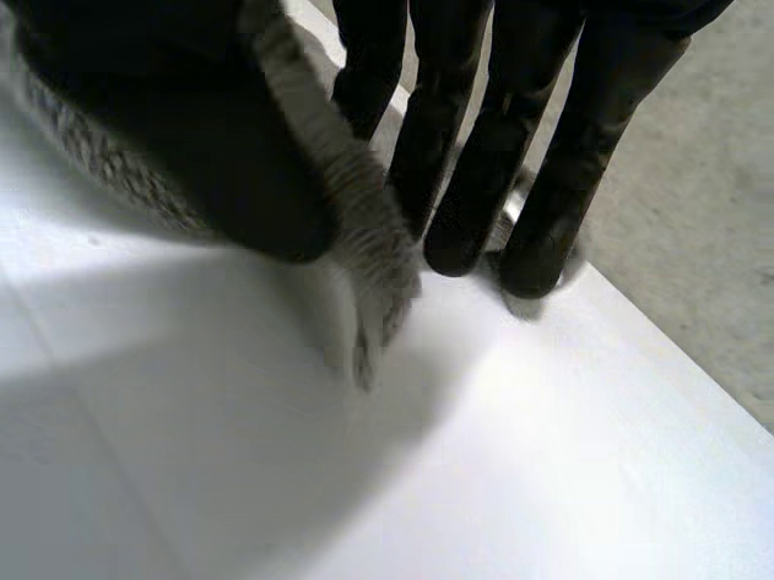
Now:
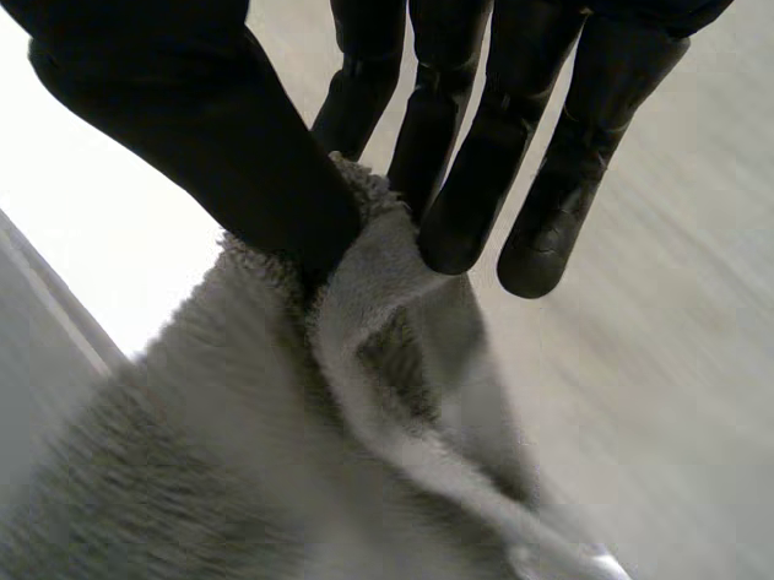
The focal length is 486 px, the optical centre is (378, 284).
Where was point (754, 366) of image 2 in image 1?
out of view
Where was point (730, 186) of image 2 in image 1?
out of view
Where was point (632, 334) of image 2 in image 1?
out of view
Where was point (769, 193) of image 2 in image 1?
out of view
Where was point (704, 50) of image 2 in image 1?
out of view
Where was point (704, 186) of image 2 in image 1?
out of view
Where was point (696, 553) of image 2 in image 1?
out of view
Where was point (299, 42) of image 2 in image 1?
out of view
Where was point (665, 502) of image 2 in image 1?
out of view
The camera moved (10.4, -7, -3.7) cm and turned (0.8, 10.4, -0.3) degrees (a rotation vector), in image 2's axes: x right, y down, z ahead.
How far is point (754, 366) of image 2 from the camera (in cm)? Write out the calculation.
Match in image 1: out of view, so can't triangulate
Depth by eye ≈ 49.1 cm
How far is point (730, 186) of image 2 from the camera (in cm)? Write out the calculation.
Match in image 1: out of view, so can't triangulate
Depth by eye ≈ 47.9 cm
